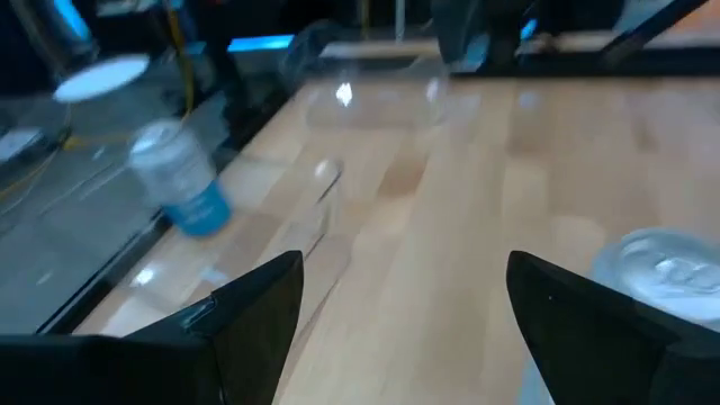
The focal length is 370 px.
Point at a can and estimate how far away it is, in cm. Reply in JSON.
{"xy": [169, 161], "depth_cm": 35.5}
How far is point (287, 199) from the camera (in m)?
0.457
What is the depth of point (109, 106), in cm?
309.8
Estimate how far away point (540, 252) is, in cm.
33.8
